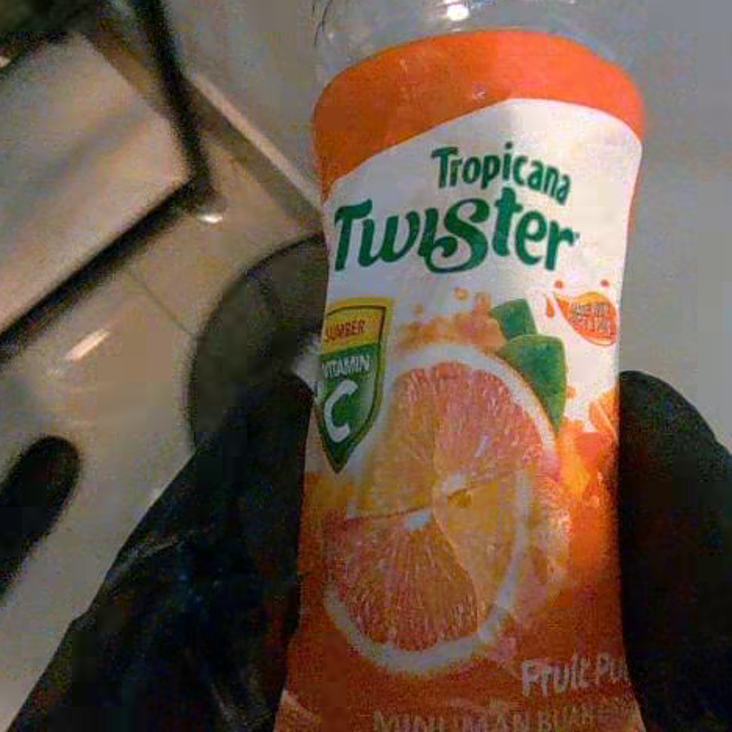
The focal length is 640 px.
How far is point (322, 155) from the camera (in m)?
0.092
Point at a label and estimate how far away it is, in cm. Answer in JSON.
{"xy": [479, 154], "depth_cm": 7.9}
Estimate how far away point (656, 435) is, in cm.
7.8
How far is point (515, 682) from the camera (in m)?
0.069
